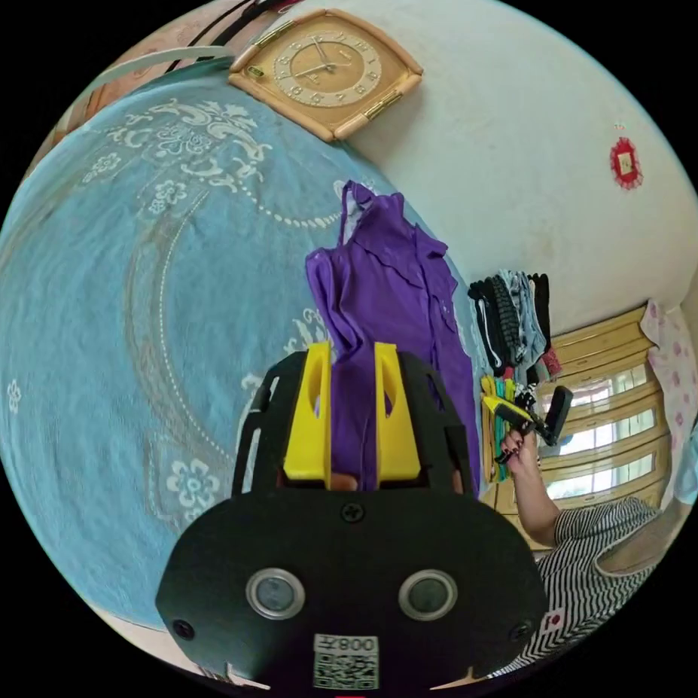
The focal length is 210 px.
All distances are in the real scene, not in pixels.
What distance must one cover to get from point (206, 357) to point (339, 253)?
0.21 metres

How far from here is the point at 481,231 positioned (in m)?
0.75

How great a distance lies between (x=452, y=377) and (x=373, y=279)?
346mm

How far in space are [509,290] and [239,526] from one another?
1167 millimetres

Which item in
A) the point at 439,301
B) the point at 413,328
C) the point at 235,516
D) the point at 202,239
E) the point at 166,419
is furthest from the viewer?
the point at 439,301

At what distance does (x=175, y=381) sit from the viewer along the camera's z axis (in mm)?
132

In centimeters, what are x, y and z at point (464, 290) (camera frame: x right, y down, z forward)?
(59.5, -30.3, 97.1)

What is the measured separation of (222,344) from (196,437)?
8.1 centimetres

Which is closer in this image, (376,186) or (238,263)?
(238,263)

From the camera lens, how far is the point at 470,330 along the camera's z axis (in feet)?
2.79

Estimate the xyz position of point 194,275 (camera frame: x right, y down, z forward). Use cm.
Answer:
(-14.2, -6.8, 15.8)

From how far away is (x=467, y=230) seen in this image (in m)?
0.76

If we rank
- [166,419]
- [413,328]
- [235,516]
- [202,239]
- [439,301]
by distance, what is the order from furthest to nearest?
[439,301], [413,328], [202,239], [166,419], [235,516]

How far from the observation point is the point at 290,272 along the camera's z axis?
241mm

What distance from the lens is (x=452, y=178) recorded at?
56.8cm

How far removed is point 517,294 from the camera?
0.80m

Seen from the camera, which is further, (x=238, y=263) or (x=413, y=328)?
(x=413, y=328)

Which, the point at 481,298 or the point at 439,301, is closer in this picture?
the point at 439,301

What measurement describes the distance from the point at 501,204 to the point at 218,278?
100.8cm

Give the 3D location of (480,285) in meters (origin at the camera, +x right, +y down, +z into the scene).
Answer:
(0.690, -0.334, 0.958)

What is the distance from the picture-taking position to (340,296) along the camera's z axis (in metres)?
0.27

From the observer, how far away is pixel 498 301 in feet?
2.81

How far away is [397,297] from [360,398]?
226mm
